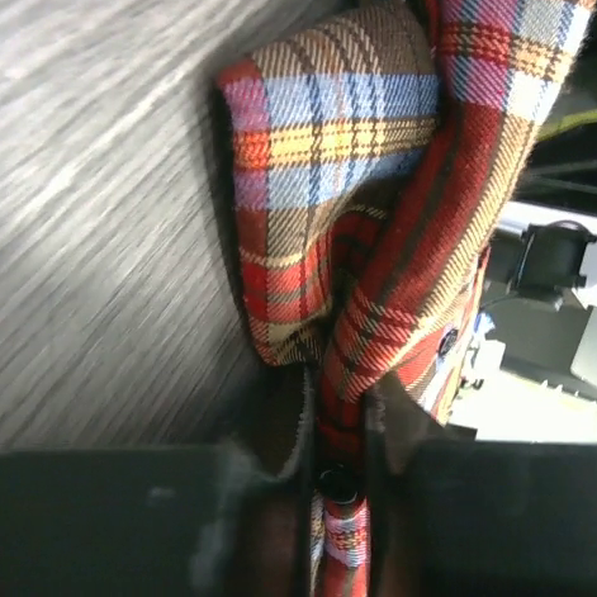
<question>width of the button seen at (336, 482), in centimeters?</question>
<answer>1.1 cm</answer>
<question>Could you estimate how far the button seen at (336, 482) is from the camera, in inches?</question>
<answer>4.9 in</answer>
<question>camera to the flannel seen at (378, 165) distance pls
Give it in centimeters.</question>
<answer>9.6 cm</answer>
